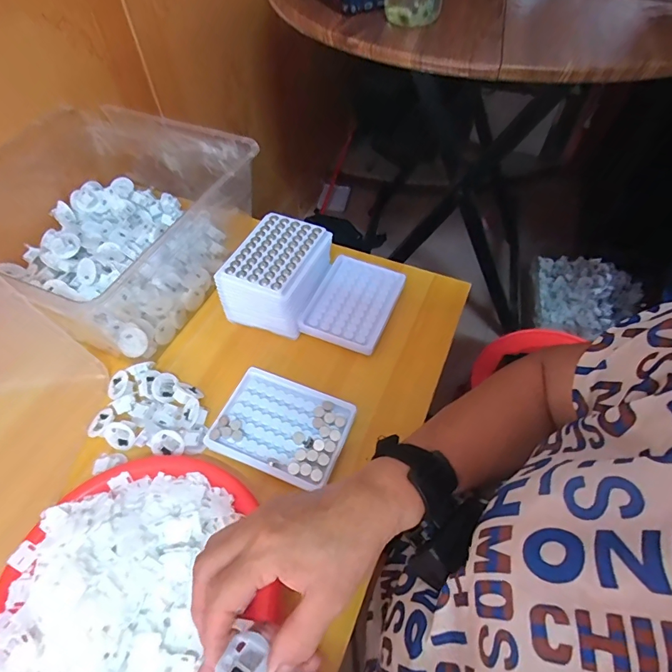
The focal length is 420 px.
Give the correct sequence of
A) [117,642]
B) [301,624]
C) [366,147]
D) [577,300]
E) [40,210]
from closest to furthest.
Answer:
[301,624] < [117,642] < [40,210] < [577,300] < [366,147]

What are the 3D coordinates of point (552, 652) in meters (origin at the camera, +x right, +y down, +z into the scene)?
(0.095, 0.138, 0.183)

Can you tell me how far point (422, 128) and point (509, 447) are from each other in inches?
42.53

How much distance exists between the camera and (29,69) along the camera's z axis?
52.1 cm

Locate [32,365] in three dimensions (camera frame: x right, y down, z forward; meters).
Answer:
(-0.330, 0.032, 0.457)

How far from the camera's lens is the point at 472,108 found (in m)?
1.014

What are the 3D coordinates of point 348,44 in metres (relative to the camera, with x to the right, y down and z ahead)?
(0.016, -0.355, 0.512)

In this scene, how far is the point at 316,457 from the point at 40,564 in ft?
0.822

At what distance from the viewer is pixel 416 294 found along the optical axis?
57.2cm

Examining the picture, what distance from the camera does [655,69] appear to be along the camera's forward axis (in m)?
0.469

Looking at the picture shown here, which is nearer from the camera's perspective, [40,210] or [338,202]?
[40,210]

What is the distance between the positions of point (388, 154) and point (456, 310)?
977 millimetres

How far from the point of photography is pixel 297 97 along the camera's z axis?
1.147 metres

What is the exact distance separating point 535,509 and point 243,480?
0.289m

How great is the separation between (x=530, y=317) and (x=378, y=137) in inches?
28.06

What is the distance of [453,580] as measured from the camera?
25.9 cm

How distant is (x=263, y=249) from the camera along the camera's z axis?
1.659 ft

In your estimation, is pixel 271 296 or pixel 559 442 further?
pixel 271 296

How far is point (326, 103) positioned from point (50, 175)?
82.2cm

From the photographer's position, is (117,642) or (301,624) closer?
(301,624)

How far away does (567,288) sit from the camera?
3.471 feet

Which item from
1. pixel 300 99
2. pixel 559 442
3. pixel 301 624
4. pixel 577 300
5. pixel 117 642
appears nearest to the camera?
pixel 301 624

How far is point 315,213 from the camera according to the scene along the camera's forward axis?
1384mm
